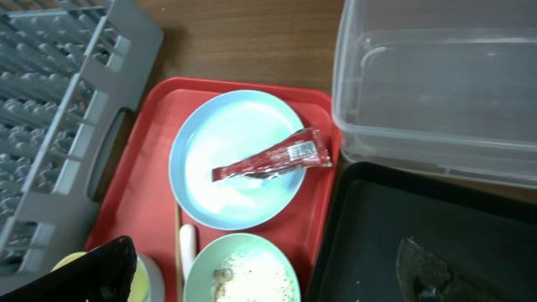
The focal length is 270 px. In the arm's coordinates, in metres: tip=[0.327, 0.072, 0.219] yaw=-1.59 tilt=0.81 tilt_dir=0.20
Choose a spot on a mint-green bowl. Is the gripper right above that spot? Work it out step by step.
Mint-green bowl: at (243, 242)
Where the gripper would land: (312, 250)
Error right in the image ≈ -0.072 m
Error up in the image ≈ 0.009 m
Image right, in the arm's axes = (cos(yaw), sin(yaw)) = (cos(-1.59), sin(-1.59)) = (-0.019, -1.000)
Image up, in the arm's axes = (-sin(yaw), cos(yaw)) = (1.000, -0.019)
Move = error right × image right + error up × image up = -0.072 × (-0.019, -1.000) + 0.009 × (1.000, -0.019) = (0.010, 0.072) m
Goal = tip + move = (0.327, 0.072) + (0.010, 0.072) = (0.337, 0.144) m
Length of the move = √(0.010² + 0.072²) = 0.073 m
Lined up (within 0.02 m)? 0.073 ≥ 0.02, so no
